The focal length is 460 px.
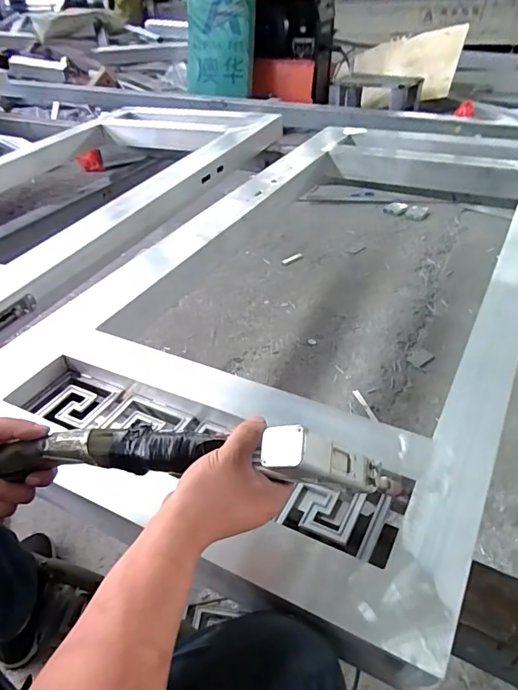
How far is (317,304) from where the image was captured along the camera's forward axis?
5.847 ft

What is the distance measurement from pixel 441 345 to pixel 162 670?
1456 mm

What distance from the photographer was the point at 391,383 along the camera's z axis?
1422mm

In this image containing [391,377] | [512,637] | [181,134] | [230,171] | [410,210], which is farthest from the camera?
[410,210]

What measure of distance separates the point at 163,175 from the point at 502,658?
130.5 cm

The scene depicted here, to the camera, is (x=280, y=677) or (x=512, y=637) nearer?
(x=280, y=677)

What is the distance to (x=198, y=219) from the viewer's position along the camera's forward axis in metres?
1.128

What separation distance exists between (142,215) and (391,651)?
1100mm

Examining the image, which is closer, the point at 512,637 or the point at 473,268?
the point at 512,637

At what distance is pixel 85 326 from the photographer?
0.764 metres

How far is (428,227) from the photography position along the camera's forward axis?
7.846 feet

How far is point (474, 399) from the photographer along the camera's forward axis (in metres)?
0.602

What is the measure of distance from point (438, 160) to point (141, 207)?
858mm

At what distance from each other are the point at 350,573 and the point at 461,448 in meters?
0.210

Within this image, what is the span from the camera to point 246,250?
212.9 centimetres

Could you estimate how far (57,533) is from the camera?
98.1 cm

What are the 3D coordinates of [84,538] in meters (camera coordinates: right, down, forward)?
(-0.408, 0.457, 0.992)

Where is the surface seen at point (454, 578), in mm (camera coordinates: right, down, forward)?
(182, 220, 402)

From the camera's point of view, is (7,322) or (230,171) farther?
(230,171)

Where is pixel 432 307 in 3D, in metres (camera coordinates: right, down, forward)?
(0.643, -0.115, 1.778)

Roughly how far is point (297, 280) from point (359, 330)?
0.449m

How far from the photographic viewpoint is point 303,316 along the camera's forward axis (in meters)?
1.736

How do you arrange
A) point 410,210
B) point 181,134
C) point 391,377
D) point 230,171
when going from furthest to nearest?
point 410,210 → point 181,134 → point 230,171 → point 391,377
